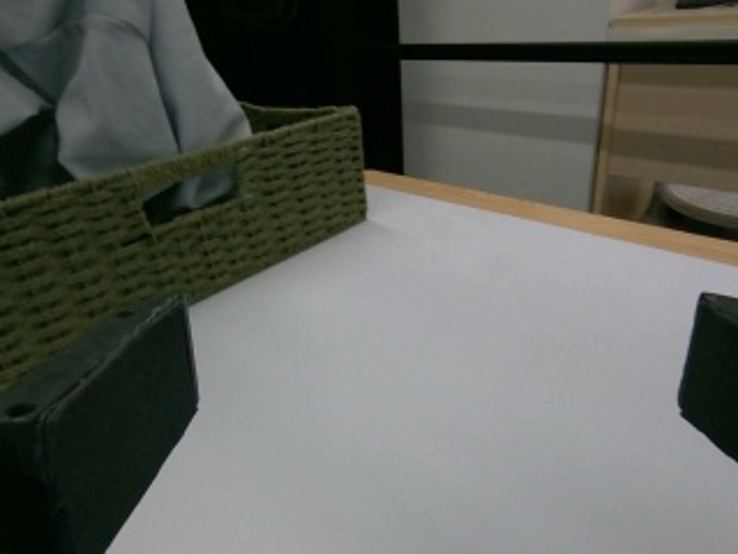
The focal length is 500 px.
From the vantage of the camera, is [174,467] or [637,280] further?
[637,280]

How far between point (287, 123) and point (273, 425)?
387 mm

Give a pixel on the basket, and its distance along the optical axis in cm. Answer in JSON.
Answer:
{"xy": [121, 243], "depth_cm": 37.0}

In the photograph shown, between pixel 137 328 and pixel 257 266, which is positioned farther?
pixel 257 266

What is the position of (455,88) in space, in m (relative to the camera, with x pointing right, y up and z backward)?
(0.291, 0.631, -1.666)

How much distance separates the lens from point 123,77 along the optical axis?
36.1cm

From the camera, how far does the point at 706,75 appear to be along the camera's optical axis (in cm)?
118.6

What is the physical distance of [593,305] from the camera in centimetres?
36.1

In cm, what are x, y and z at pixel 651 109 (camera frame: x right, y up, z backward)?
(76.2, 45.2, -131.1)

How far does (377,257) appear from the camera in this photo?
46.6cm

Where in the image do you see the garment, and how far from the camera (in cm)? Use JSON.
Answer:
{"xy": [100, 88], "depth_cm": 35.3}

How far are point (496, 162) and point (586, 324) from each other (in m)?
1.417

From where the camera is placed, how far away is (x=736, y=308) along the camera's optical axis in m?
0.082

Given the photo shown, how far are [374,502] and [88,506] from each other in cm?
19.4

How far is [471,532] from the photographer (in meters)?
0.219

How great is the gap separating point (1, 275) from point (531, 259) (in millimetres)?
390

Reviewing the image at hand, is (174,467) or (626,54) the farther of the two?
(626,54)

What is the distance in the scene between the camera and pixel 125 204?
364 millimetres

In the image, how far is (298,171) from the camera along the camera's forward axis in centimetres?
46.7
